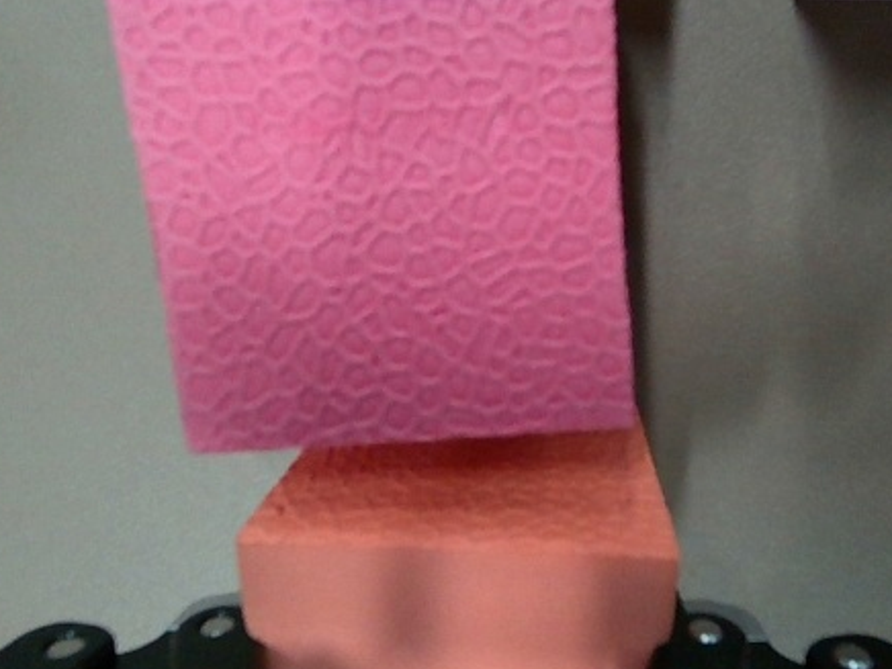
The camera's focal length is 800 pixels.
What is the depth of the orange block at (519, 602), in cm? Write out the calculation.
Physical size ≈ 5.7 cm
Edge pixels: (245, 620), (674, 592)
Apparent size = √((674 - 245)² + (620 - 592)²) = 430 px
Depth = focal length × physical size / apparent size = 800 × 5.7 / 430 = 10.6 cm
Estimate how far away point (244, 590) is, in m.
0.104
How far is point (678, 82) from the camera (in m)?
0.148
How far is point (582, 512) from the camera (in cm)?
10.9
